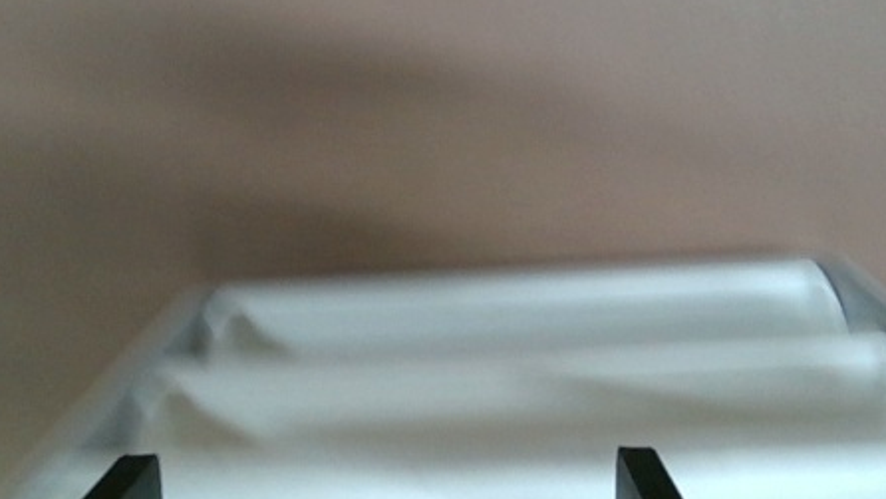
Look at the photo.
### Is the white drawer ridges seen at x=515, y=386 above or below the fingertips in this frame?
above

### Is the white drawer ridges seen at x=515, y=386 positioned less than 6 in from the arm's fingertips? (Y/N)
Y

